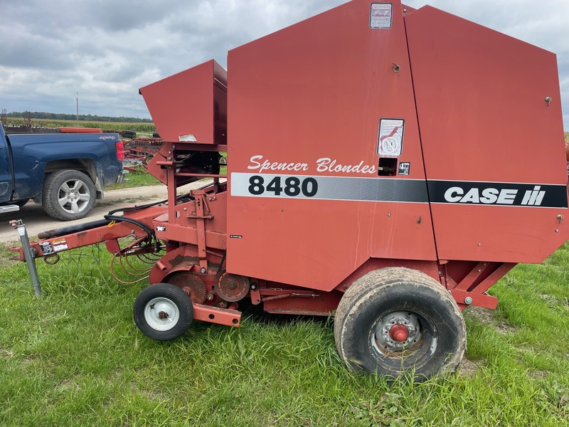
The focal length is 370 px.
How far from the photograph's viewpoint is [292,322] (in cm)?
348

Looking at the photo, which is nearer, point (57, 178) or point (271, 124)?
point (271, 124)

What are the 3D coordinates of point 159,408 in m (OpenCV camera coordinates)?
(-0.88, 1.37, 2.58)

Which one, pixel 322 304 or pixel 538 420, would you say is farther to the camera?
pixel 322 304

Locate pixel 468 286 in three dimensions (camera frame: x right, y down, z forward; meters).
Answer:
(1.55, 0.62, 3.10)

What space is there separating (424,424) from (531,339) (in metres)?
1.87

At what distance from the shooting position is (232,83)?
2797mm

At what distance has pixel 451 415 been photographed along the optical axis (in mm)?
2559

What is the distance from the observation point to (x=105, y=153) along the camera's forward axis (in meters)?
8.12

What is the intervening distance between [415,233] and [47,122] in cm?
5165

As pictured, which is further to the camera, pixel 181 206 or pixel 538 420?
pixel 181 206

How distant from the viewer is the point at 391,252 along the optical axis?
2889 millimetres

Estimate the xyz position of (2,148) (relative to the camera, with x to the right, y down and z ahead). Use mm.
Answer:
(-5022, -1159, 6527)

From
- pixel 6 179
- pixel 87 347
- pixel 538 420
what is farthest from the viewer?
pixel 6 179

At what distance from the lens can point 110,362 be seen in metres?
3.01

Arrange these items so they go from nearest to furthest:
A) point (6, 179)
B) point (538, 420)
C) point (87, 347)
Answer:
point (538, 420) → point (87, 347) → point (6, 179)

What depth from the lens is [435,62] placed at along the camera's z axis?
2.65 metres

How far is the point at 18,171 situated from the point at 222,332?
5.87 meters

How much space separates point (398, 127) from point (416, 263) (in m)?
1.10

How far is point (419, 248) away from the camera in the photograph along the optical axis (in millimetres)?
2871

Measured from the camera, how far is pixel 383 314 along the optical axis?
9.01 ft

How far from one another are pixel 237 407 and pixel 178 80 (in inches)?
99.7

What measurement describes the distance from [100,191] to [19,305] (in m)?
4.77
